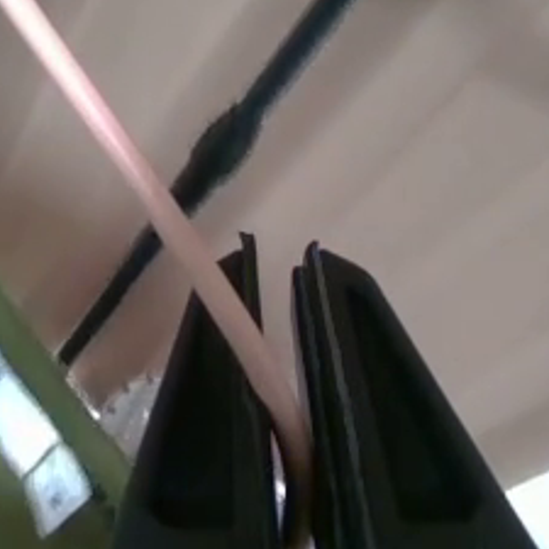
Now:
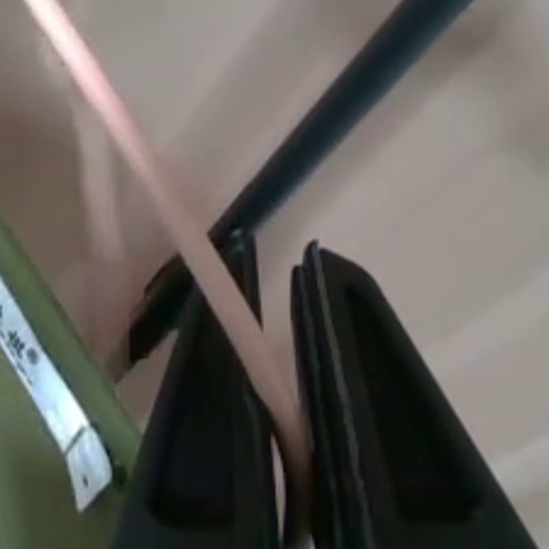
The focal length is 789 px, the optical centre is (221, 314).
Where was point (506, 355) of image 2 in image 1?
[486, 275]
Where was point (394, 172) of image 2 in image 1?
[386, 93]
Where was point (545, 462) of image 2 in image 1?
[522, 382]
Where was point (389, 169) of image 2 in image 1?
[381, 91]
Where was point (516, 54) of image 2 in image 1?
out of view
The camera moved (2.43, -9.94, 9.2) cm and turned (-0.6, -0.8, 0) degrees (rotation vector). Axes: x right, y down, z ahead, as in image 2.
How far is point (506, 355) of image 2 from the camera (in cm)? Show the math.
In image 1: (486, 275)
Lens distortion: small
Corrected for the turn = (486, 275) rotated by (0.6, 0.8, 0) degrees = (498, 267)
Parallax in y = 267 − 355 = -88 px
Pixels from centre = 267 − 314 = -47 px
Depth = (focal length × move down − pixels from centre × move ahead) ÷ parallax = (789 × (-9.94) − (-47) × 9.2) ÷ (-88) = (-7842.66 − (-432.4)) ÷ (-88) = -7410.26 ÷ (-88) = 84.2 cm
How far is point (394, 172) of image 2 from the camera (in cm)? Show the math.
In image 1: (386, 93)
Lens distortion: small
Corrected for the turn = (386, 93) rotated by (0.6, 0.8, 0) degrees = (398, 83)
Parallax in y = 83 − 172 = -89 px
Pixels from centre = 83 − 314 = -231 px
Depth = (focal length × move down − pixels from centre × move ahead) ÷ parallax = (789 × (-9.94) − (-231) × 9.2) ÷ (-89) = (-7842.66 − (-2125.2)) ÷ (-89) = -5717.46 ÷ (-89) = 64.2 cm
